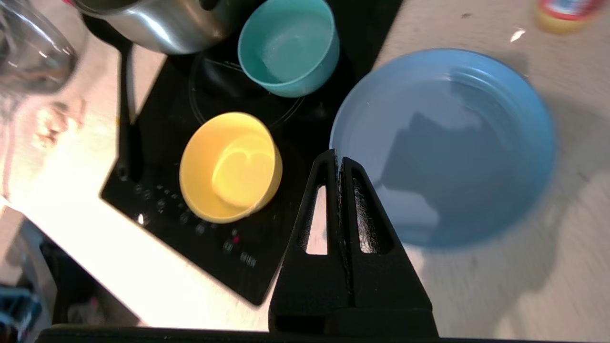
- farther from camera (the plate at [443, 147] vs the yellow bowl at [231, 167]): the yellow bowl
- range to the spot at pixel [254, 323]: 13.5 inches
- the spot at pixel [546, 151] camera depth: 10.5 inches
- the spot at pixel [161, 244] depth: 15.8 inches
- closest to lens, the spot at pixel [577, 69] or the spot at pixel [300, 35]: the spot at pixel [577, 69]
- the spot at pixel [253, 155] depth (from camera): 14.5 inches
